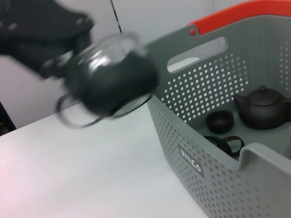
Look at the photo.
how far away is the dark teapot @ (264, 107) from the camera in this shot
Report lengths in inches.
About 19.3 inches

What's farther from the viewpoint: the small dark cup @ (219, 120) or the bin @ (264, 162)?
The small dark cup

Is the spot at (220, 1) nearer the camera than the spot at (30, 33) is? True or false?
False

